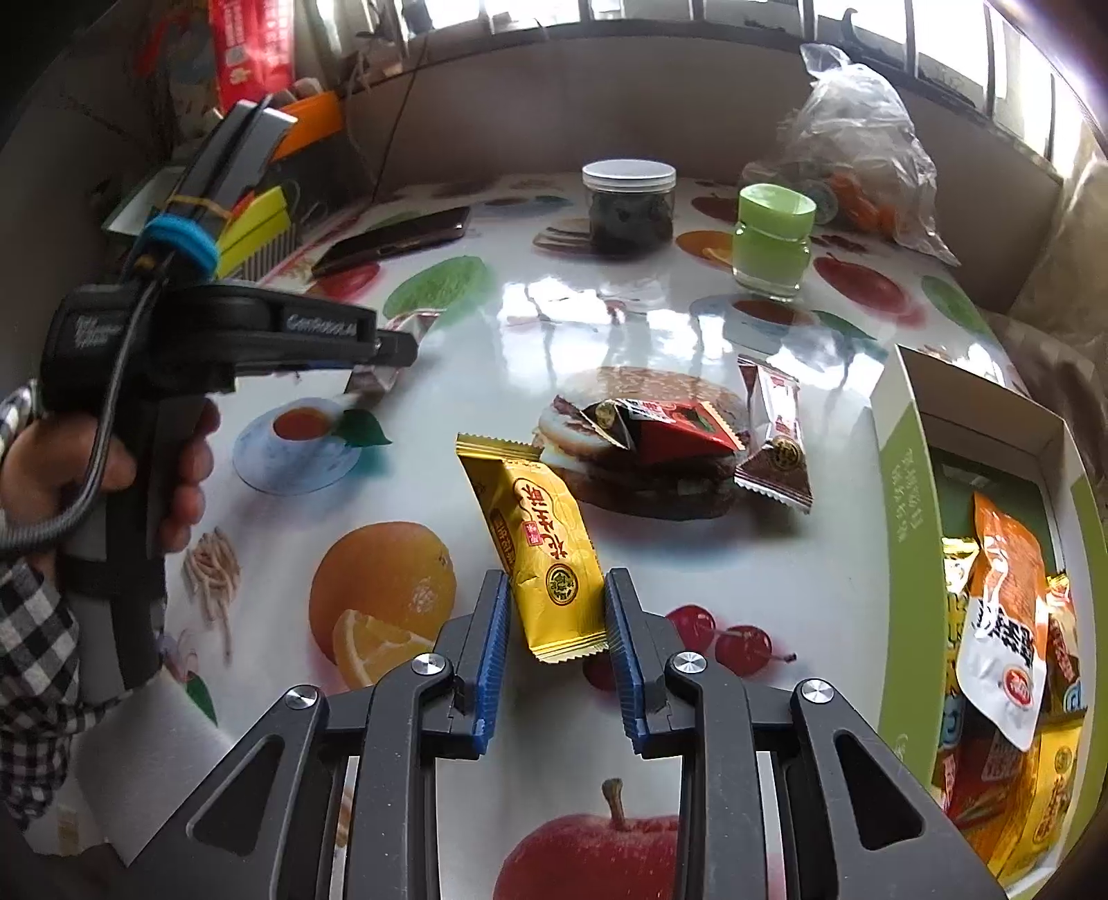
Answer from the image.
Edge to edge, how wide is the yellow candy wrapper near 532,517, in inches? 1.1
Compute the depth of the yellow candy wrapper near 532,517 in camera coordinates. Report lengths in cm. 12.2
